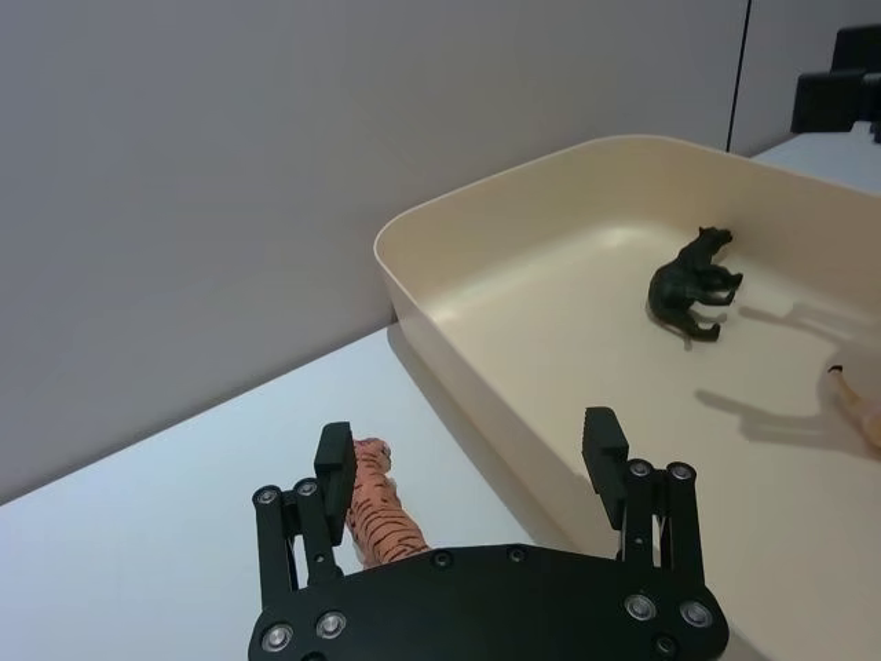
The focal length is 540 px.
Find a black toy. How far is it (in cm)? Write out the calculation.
Position in the image: (690, 281)
Edge pixels: (666, 266), (734, 294)
Apparent span = sqrt((734 - 666)**2 + (294 - 266)**2) = 74 px
Actual span ~ 4.7 cm
Depth = focal length * actual span / apparent span = 540 * 4.7 / 74 = 34.3 cm
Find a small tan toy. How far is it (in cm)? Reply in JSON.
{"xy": [387, 536], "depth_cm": 20.1}
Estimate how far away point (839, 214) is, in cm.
31.5
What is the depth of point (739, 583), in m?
0.23
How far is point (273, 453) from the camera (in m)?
0.32
